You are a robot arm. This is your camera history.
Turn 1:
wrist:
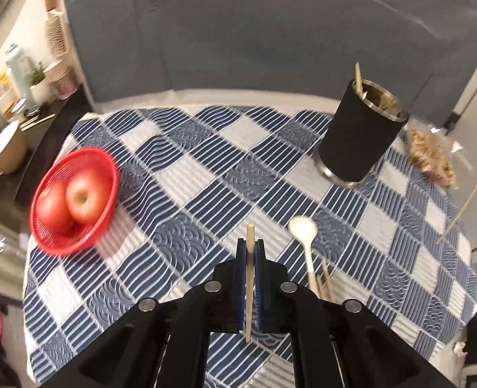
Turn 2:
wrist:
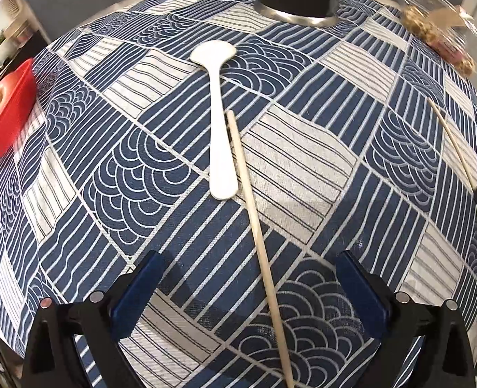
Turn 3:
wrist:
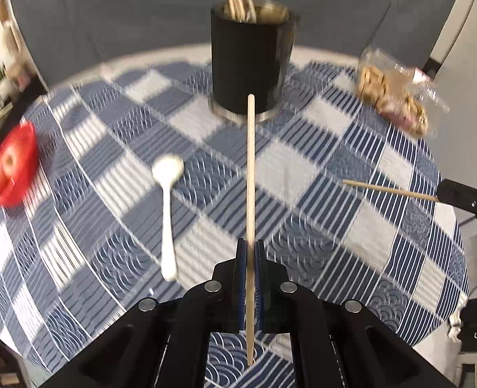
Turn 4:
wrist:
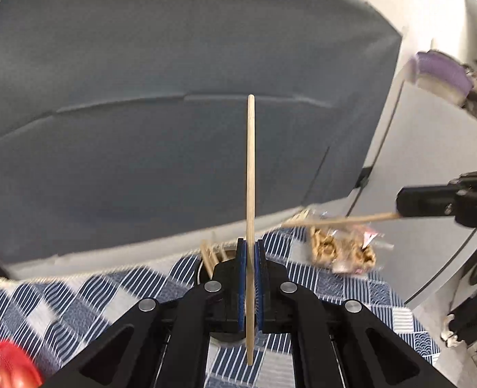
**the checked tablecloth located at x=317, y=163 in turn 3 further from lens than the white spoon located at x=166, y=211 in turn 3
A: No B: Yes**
B

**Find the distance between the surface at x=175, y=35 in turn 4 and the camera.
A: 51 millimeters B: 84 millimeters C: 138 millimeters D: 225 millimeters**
D

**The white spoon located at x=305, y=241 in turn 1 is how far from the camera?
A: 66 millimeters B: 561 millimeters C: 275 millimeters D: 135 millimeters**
C

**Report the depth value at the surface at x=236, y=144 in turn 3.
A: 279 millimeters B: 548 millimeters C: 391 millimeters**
A

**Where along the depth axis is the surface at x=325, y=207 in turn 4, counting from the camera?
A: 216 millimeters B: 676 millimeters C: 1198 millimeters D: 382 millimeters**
B

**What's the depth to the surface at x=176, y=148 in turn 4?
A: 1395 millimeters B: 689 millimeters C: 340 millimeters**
C

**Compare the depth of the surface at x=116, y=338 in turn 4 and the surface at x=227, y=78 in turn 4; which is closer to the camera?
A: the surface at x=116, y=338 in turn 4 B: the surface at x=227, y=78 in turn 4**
A

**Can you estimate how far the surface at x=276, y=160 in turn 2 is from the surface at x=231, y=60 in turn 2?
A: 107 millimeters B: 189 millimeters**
A

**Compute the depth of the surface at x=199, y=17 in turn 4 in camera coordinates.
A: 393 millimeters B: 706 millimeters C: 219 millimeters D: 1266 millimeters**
C

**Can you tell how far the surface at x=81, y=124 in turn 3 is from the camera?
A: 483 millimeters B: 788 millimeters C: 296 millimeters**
C

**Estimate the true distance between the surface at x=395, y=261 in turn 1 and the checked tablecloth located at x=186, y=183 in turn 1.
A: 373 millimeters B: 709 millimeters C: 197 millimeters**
A

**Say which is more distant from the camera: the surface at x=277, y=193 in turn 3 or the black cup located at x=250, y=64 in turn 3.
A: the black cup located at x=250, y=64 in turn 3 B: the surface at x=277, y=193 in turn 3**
B

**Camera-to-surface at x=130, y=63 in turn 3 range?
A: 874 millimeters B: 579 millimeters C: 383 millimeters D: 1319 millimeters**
C

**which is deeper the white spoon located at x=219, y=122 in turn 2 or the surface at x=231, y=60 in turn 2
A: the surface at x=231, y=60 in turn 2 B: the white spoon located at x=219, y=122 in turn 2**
A

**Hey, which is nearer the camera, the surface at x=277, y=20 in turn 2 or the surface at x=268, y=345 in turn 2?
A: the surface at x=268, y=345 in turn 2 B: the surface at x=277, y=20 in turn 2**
A

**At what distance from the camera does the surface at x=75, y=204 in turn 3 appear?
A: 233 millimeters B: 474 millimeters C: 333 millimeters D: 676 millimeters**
A

